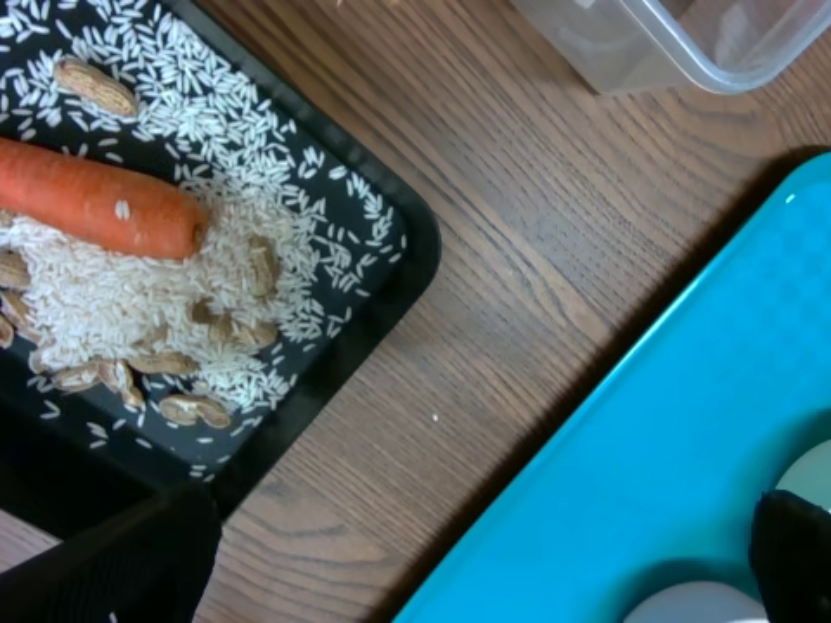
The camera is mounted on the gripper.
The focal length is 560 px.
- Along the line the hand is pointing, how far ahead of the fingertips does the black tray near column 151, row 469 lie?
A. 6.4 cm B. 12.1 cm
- B.
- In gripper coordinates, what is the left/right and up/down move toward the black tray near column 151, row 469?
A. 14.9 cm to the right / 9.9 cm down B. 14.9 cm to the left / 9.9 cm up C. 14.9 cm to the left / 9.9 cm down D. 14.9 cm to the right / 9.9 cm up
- C.
